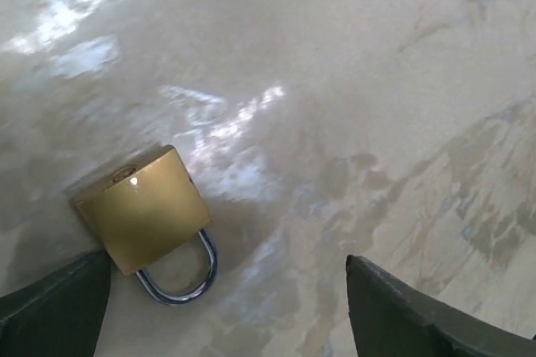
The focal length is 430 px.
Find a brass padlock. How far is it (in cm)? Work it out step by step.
Location: (146, 210)
Endpoints: (114, 260), (205, 204)
Apparent size = √((205 − 114)² + (260 − 204)²) = 107 px
Actual size ≈ 3.6 cm
Distance = focal length × actual size ÷ apparent size = 430 × 3.6 ÷ 107 = 14.5 cm
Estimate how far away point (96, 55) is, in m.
0.137
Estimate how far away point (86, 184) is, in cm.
14.4
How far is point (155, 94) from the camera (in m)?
0.148
